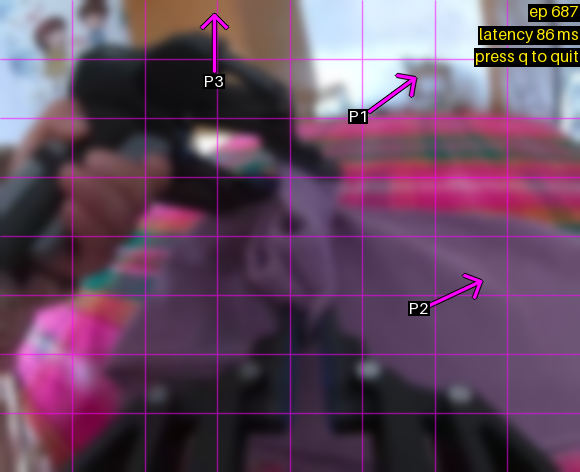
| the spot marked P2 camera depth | 16 centimetres. |
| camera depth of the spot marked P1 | 116 centimetres. |
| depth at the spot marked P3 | 99 centimetres. |
